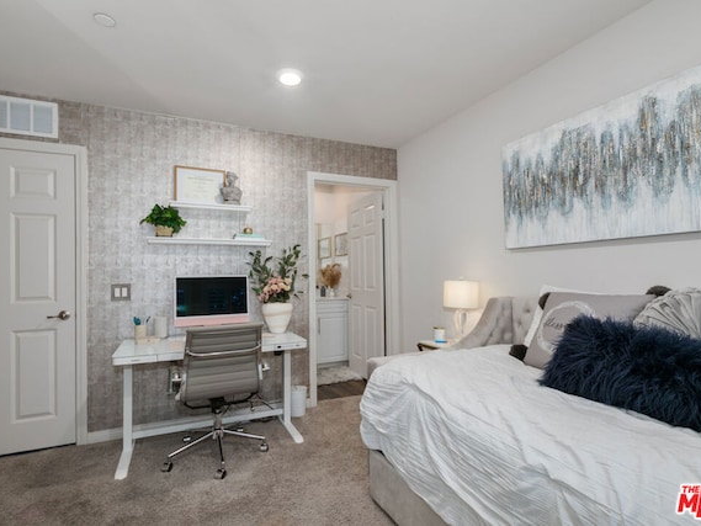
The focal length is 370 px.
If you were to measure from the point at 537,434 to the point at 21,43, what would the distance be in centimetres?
316

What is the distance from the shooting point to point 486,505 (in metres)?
1.20

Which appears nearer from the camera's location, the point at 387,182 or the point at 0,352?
the point at 0,352

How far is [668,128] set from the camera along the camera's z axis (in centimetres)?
180

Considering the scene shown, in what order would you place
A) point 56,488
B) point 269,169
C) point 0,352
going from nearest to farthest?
point 56,488 < point 0,352 < point 269,169

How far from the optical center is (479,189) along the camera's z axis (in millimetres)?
2959

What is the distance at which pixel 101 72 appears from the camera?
2.37 meters

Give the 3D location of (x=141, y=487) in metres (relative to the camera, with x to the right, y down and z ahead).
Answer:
(-1.22, 1.30, 2.14)

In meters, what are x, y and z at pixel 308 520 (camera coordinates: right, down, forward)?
(-0.21, 1.27, 1.84)

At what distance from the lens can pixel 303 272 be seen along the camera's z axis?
349 centimetres

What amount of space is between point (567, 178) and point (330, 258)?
3882mm

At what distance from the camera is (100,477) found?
7.40ft

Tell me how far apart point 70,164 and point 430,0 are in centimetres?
269

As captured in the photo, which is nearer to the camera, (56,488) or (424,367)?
(424,367)

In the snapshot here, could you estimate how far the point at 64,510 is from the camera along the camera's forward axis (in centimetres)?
192

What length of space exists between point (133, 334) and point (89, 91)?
71.0 inches

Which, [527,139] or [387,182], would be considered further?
[387,182]

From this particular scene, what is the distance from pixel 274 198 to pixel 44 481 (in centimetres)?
252

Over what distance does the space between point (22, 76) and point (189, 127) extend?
42.1 inches

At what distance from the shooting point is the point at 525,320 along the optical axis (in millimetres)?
2418

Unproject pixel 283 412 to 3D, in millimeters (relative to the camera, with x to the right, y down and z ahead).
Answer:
(-544, 1211, 3024)

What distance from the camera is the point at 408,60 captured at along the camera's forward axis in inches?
93.0

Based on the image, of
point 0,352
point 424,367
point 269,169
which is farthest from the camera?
point 269,169
